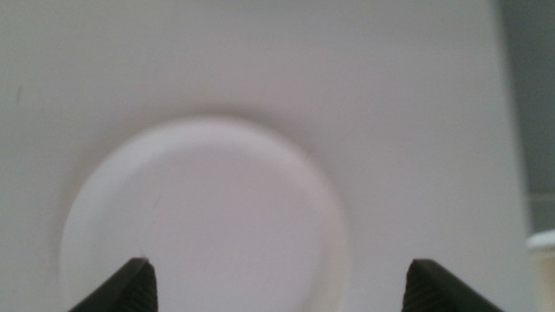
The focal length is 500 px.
depth from camera for the point at 232,131 35.9 centimeters
Camera distance of the point at 161,292? 33.3 centimeters
Estimate the true distance between the point at 189,265 and the point at 171,239. 2.2 centimeters
the depth at the point at 171,239? 34.4 centimeters
Say whether the point at 237,195 is located less than 60 centimeters from the camera that shot this. Return a boolean. true
Camera distance of the point at 373,62? 40.0 centimeters
What is the distance between the camera and the point at 189,265? 34.0 centimeters
Quick one: depth of the point at 288,159? 35.9 centimeters
